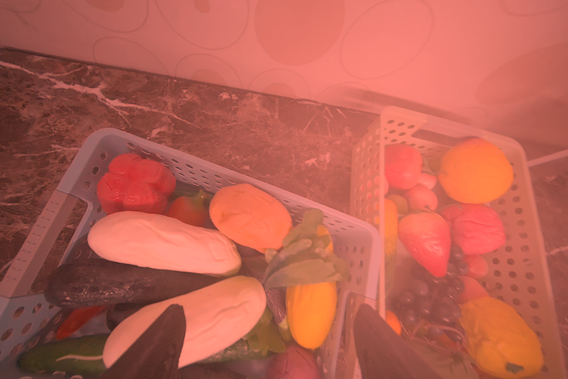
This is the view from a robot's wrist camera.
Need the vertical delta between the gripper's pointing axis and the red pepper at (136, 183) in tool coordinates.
Up 0.4 inches.
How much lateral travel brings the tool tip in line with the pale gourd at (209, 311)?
Left 1.9 inches.
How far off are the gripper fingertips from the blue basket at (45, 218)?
7.9 inches.
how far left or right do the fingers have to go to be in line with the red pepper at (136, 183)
Left 4.5 inches.
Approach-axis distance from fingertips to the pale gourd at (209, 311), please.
2.3 inches.
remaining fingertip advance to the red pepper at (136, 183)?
4.5 inches.
